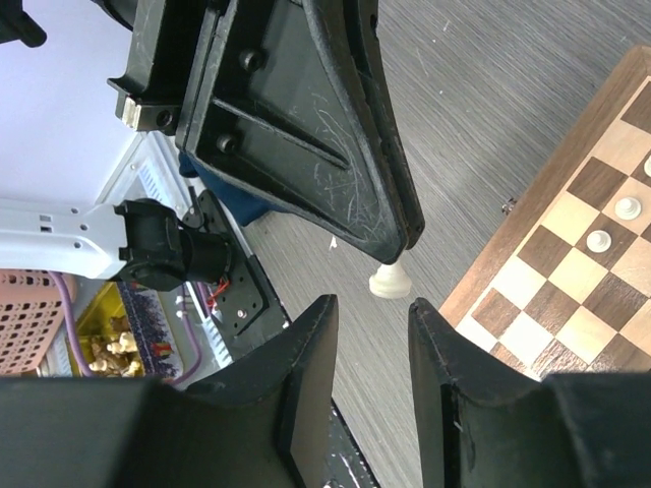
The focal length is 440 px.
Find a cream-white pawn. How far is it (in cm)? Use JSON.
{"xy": [389, 282], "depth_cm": 16.5}
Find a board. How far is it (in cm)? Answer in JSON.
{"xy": [563, 307], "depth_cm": 32.1}
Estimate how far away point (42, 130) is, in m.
0.622
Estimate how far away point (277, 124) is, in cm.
14.6
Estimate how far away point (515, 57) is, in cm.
38.6
